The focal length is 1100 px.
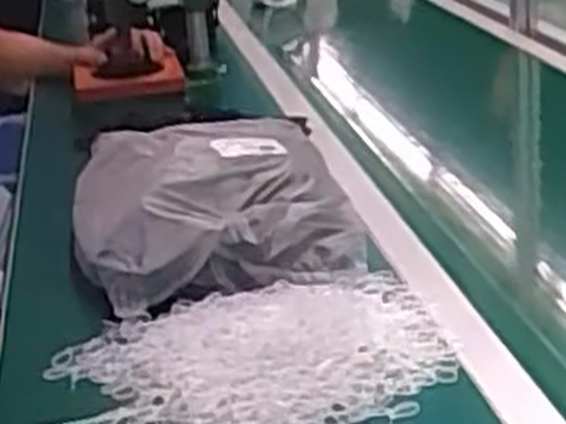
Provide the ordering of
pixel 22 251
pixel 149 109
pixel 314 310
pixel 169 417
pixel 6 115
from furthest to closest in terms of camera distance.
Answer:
pixel 6 115 → pixel 149 109 → pixel 22 251 → pixel 314 310 → pixel 169 417

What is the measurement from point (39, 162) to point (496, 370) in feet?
2.692

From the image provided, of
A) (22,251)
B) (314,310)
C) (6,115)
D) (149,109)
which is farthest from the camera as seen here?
(6,115)

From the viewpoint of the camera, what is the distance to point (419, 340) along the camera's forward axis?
84.0cm

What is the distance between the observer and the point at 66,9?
218.0cm

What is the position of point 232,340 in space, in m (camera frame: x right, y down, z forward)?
(-0.037, 0.096, 0.840)

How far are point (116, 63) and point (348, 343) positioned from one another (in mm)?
798

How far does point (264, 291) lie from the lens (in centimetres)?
93.2

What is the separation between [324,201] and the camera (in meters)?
1.003

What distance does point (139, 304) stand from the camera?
0.920 metres

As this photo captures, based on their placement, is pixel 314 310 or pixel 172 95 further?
pixel 172 95

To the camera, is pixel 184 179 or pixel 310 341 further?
pixel 184 179

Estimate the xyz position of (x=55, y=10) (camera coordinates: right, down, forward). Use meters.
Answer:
(-0.441, -0.393, 2.192)

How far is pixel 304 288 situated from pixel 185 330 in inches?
4.43

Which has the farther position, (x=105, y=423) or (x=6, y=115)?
(x=6, y=115)

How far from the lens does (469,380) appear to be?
0.801 metres

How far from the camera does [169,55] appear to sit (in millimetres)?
1503

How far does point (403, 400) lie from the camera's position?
0.781 m

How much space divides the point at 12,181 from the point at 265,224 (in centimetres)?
84.8

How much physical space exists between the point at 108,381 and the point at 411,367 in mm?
229

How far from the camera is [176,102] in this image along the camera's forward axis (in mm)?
1478

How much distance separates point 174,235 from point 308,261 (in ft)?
0.384

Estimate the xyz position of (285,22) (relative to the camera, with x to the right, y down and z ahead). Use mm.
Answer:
(6, -368, 2135)
